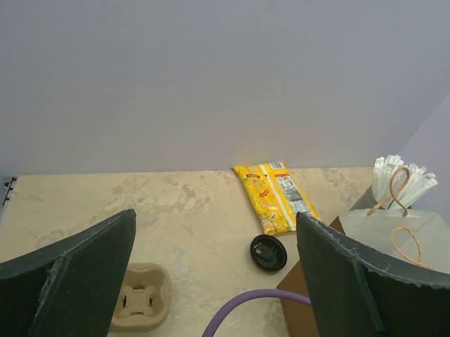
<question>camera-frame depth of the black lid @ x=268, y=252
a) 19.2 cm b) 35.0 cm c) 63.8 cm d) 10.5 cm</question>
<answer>c</answer>
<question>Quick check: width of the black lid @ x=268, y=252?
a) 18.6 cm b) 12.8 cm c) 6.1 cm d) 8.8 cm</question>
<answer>d</answer>
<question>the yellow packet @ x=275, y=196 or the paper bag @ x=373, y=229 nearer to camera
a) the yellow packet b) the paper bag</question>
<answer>b</answer>
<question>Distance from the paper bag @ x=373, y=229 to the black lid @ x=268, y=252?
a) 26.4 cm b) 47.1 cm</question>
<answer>a</answer>
